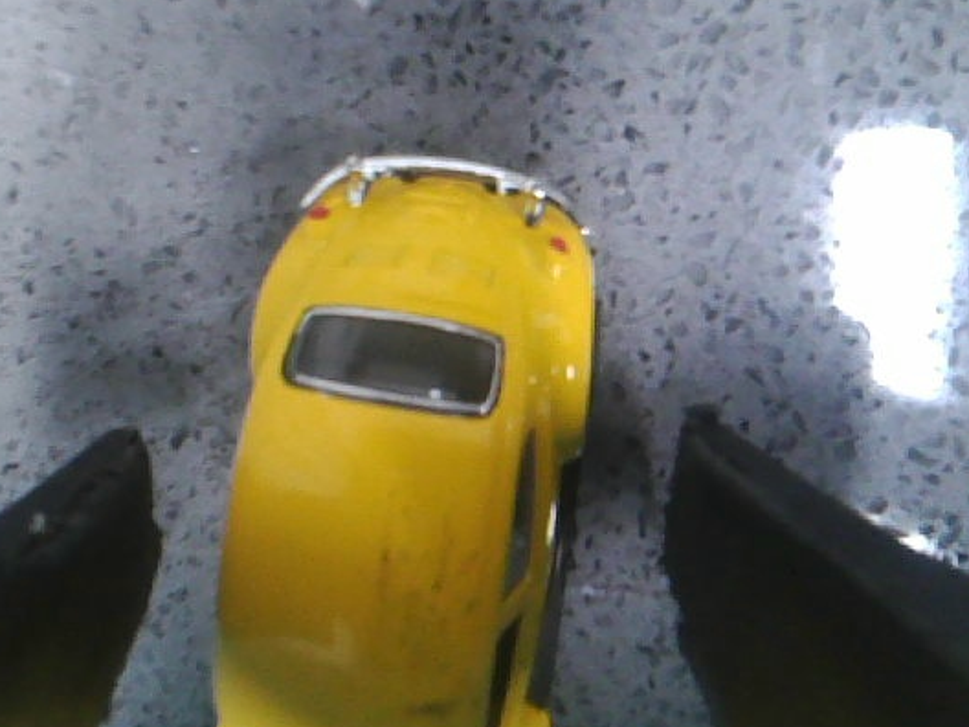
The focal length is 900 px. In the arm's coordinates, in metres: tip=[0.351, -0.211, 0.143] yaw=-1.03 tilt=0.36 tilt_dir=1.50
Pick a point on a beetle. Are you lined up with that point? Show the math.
Beetle: pixel (402, 498)
Going straight down, the gripper lands at: (400, 534)
Gap right in the picture ≈ 0.005 m
Gap up in the picture ≈ 0.014 m
Picture right, in the arm's axes = (cos(yaw), sin(yaw)) = (cos(-1.03), sin(-1.03)) = (0.515, -0.857)
Picture up, in the arm's axes = (-sin(yaw), cos(yaw)) = (0.857, 0.515)
Move = gap right × picture right + gap up × picture up = 0.005 × (0.515, -0.857) + 0.014 × (0.857, 0.515) = (0.015, 0.003) m
Target = tip + move = (0.351, -0.211) + (0.015, 0.003) = (0.366, -0.208) m
Length of the move = √(0.015² + 0.003²) = 0.015 m
Lined up (within 0.02 m)? 0.015 < 0.02, so yes
